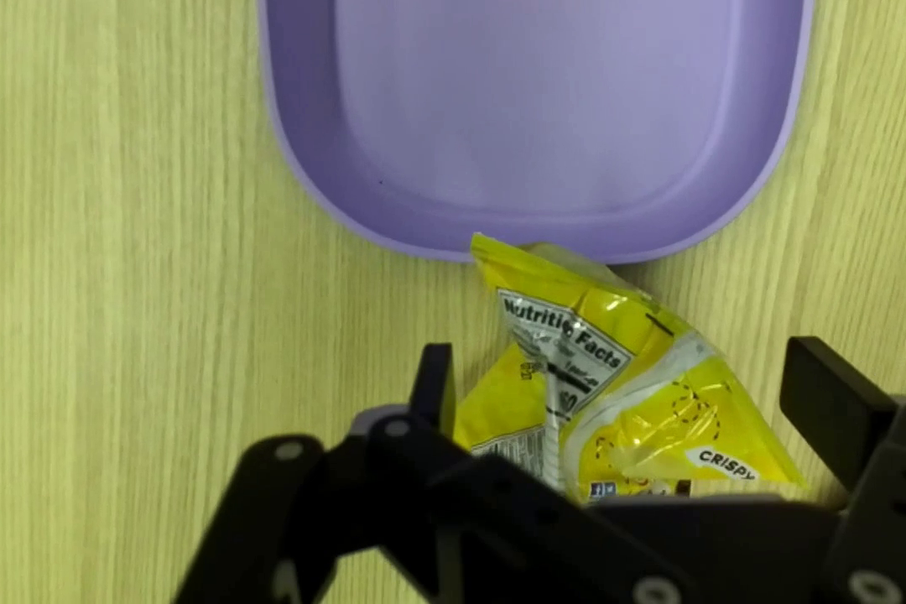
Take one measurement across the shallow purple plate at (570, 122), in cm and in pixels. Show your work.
True span ≈ 17.5 cm
Edge pixels: (278, 131), (788, 131)
Span in pixels = 788 − 278 = 510 px
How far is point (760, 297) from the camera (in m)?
0.252
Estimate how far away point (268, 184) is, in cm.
24.2
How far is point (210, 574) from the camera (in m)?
0.079
